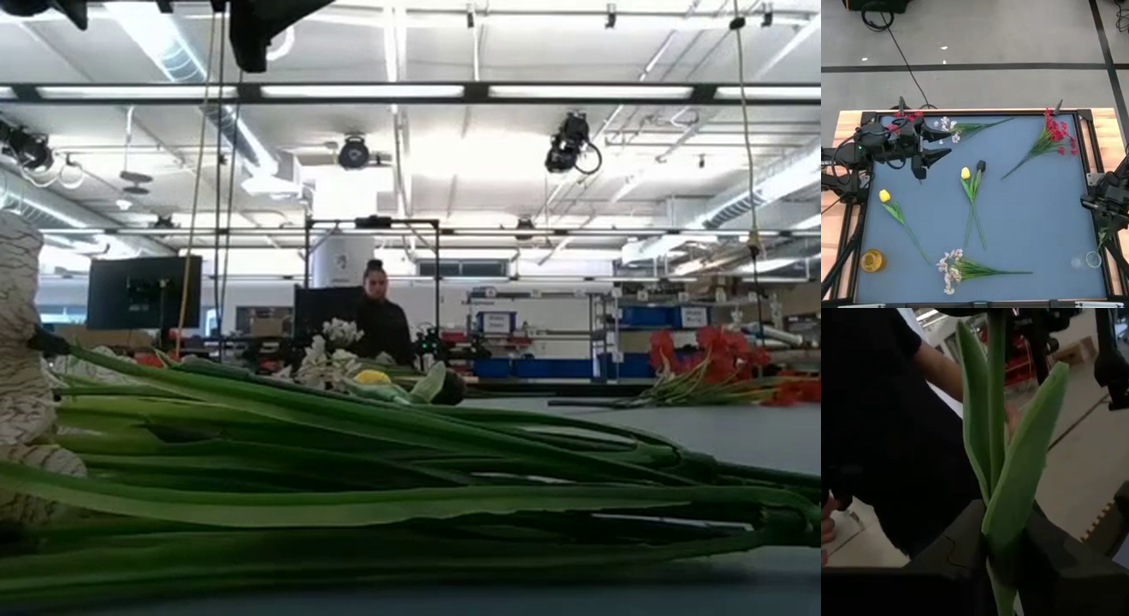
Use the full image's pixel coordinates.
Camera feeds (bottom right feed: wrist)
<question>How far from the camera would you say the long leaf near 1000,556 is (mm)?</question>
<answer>Roughly 82mm.</answer>
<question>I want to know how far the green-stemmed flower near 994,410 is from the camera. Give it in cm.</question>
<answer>The camera is 8.5cm from the green-stemmed flower near 994,410.</answer>
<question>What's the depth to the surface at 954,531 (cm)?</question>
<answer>Roughly 7.6cm from the viewpoint.</answer>
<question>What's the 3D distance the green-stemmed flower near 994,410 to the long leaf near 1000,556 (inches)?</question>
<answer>approx 1.7in</answer>
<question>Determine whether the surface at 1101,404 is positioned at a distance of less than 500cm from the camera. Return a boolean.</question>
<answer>True</answer>
